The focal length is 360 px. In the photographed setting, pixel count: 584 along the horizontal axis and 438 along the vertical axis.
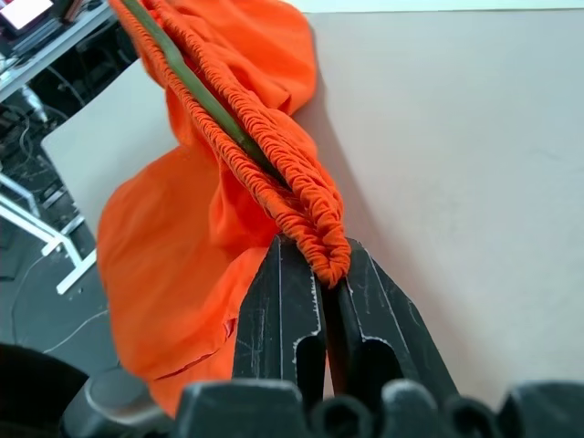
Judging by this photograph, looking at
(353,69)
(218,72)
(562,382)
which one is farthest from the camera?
(353,69)

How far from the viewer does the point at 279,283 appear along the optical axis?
6.7cm

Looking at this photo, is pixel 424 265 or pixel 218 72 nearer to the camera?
pixel 218 72

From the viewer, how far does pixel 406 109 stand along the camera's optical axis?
0.301 m

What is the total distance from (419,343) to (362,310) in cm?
1.1

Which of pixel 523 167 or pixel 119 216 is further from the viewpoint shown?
pixel 119 216

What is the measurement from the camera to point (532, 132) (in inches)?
9.28

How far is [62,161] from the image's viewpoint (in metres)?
0.552

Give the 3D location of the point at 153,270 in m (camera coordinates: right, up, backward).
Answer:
(-0.100, -0.040, -0.269)

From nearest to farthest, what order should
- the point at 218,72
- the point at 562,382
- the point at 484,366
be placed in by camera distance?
the point at 562,382 → the point at 218,72 → the point at 484,366

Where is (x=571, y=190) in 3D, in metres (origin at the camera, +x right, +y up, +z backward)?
(0.163, 0.016, -0.203)

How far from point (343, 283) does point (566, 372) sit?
6.38 inches

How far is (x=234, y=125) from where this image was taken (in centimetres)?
9.2

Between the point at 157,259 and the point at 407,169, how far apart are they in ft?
0.660

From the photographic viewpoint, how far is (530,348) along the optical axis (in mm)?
171

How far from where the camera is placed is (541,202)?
0.207 meters

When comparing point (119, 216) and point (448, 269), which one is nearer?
point (448, 269)

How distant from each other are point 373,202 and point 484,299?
3.96 inches

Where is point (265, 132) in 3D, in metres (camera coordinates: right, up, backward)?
(-0.005, 0.020, -0.087)

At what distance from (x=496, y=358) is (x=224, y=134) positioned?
17.2 cm

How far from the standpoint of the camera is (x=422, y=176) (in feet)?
0.843

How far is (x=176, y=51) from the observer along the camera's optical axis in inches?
4.27

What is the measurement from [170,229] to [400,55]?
0.881 ft
